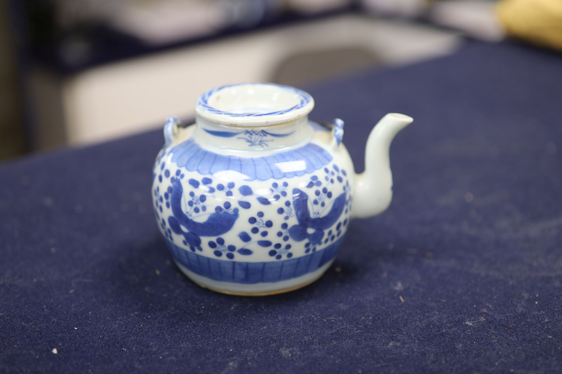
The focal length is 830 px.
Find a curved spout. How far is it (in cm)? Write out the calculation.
Pixel: (377, 168)
Opposite edges: (364, 217), (392, 113)
Size in pixels = sqrt((392 - 364)**2 + (217 - 113)**2) = 108 px
True size ~ 6.7 cm
Depth = focal length * true size / size in pixels = 830 * 6.7 / 108 = 51.5 cm
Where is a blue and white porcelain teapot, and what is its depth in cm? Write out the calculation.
Pixel: (264, 188)
Opposite edges: (157, 217), (411, 121)
Size in pixels = sqrt((411 - 157)**2 + (217 - 121)**2) = 272 px
True size ~ 15.6 cm
Depth = focal length * true size / size in pixels = 830 * 15.6 / 272 = 47.6 cm
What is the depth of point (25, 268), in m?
0.524
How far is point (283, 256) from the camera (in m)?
0.475
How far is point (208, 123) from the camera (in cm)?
47.6
